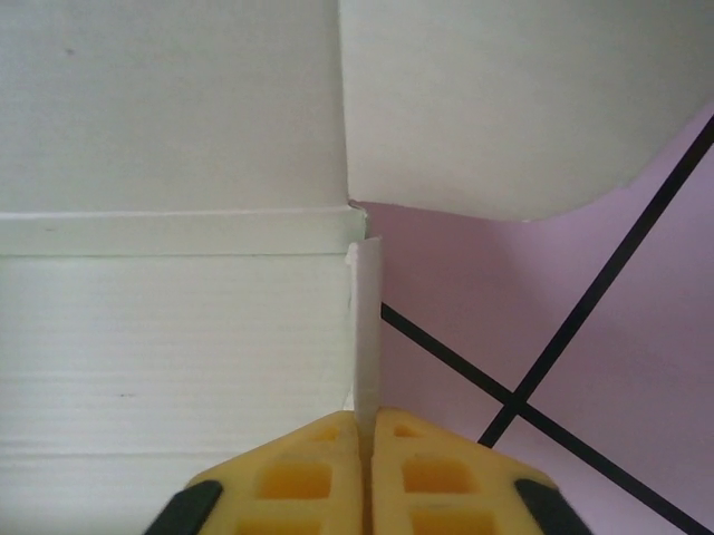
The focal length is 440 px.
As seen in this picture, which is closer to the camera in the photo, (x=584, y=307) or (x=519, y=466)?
(x=519, y=466)

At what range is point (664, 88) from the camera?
0.112 m

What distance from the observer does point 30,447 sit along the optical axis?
0.433 ft

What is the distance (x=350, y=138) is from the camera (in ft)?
0.415

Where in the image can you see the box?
[365, 323]

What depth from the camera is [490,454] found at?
0.230 ft

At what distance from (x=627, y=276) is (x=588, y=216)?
0.72 inches

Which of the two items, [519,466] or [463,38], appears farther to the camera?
[463,38]

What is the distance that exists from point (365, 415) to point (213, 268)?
6.8 cm

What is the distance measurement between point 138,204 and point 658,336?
0.479 feet

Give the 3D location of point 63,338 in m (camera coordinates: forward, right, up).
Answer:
(0.132, -0.089, -0.020)

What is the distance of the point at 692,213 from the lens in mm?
109

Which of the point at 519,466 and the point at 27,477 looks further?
the point at 27,477

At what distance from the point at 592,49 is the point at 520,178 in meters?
0.038

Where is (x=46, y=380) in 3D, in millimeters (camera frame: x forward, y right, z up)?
(132, -94, -33)

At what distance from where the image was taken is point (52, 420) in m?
0.132

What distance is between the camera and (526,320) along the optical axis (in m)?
0.117

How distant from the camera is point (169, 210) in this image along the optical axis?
0.421ft
